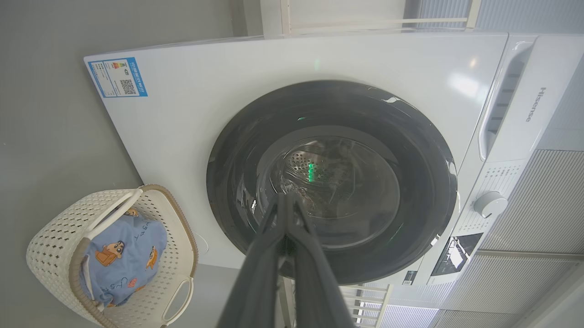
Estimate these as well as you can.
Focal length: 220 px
Going straight from the point at column 337, row 247 to the door at pixel column 237, row 181 covers 28 cm.
In this image, the depth of the point at column 450, row 83 is roughly 31 cm.
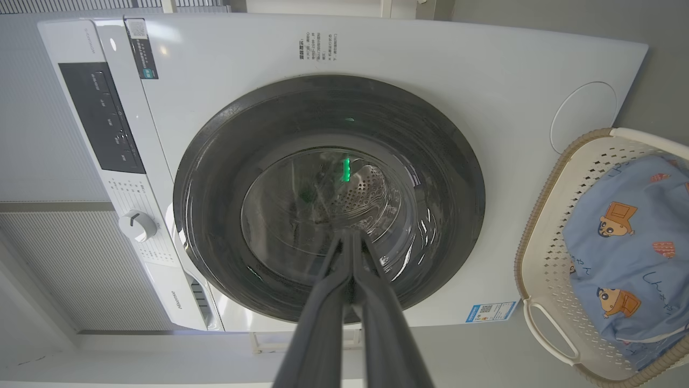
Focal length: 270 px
Going straight from the door at pixel column 215, row 178 to the point at column 550, row 128 covers 46 cm.
In this image, the depth of the door at pixel column 215, row 178 is roughly 34 cm.
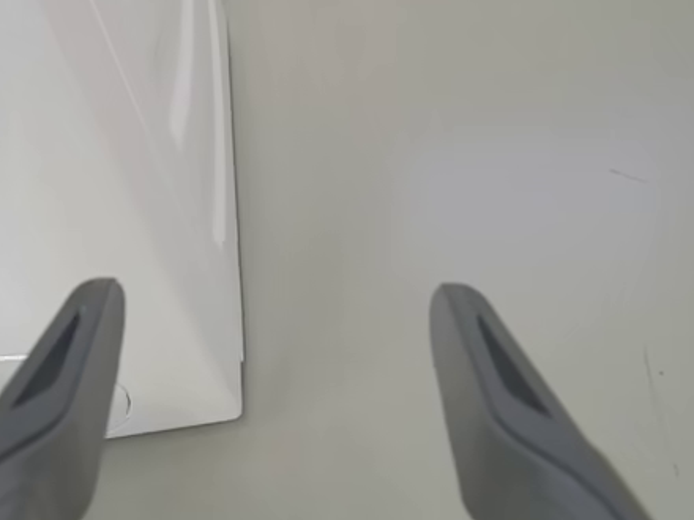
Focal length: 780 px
Going straight from the point at column 264, row 333 to the point at column 172, row 41 covers 19 cm.
In this image, the depth of the point at column 369, row 394 is roughly 47 cm.
